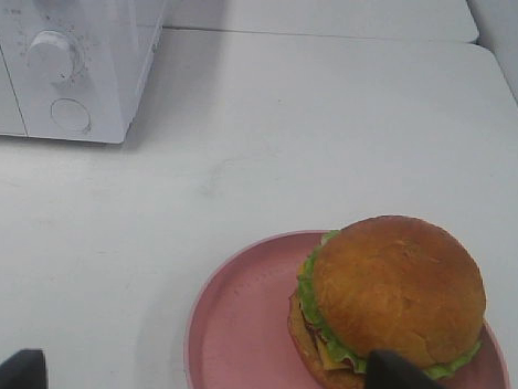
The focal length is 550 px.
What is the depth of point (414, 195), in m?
0.507
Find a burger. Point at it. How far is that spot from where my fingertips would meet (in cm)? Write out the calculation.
Where the fingertips would meet: pixel (208, 387), depth ≈ 12.0 cm
Burger: pixel (395, 292), depth ≈ 31.0 cm
Ahead = object depth - fingertip depth = 31.0 - 12.0 = 19.0 cm
Right of the fingertips ≈ 10.5 cm
Down from the fingertips ≈ -0.4 cm
Distance = sqrt(ahead^2 + right^2 + down^2) = sqrt(19.0^2 + 10.5^2 + (-0.4)^2) = 21.7 cm
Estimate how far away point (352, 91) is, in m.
0.612
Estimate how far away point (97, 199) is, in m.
0.497
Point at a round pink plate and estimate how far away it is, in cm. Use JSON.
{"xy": [241, 366], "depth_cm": 38.8}
